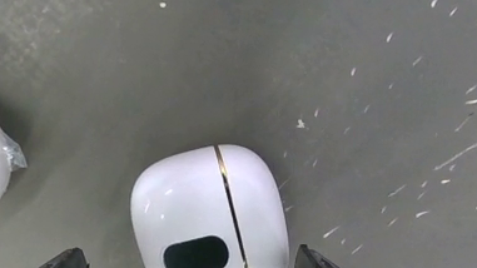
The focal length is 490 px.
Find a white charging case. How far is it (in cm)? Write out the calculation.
Position in the image: (207, 209)
Edges: (139, 248), (283, 212)
Span in the image = sqrt((283 - 139)**2 + (248 - 212)**2) = 148 px
True span ~ 4.4 cm
Depth = focal length * true span / span in the image = 490 * 4.4 / 148 = 14.6 cm
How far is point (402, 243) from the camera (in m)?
0.176
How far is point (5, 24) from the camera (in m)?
0.135
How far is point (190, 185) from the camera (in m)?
0.139
